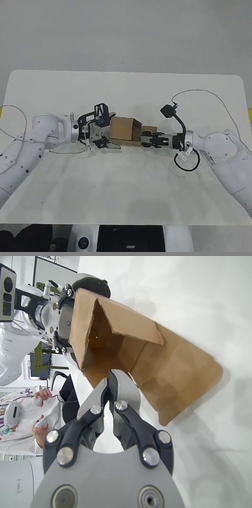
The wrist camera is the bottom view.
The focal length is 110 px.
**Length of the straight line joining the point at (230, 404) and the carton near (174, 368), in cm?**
5.6 cm.

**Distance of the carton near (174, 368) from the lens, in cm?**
12.5 cm.

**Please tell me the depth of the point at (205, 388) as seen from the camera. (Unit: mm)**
103 mm.

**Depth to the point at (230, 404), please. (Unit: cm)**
9.3 cm.

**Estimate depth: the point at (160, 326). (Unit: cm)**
13.7 cm.

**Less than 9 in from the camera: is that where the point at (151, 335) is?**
Yes.

